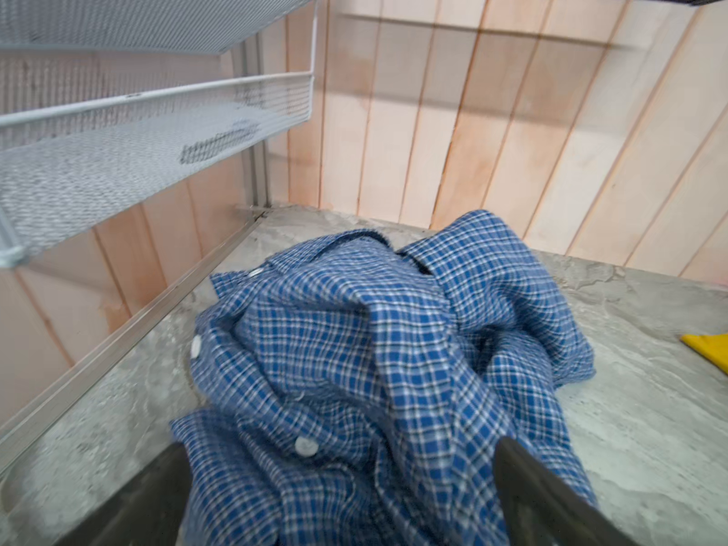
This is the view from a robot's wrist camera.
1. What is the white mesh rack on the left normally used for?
holding or storing things
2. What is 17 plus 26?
43
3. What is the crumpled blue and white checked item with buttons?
It is a checked shirt.
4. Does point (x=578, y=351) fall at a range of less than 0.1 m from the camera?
no
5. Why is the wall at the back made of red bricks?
It isn't brick; the back wall is covered in pale, wood-look vertical panels.
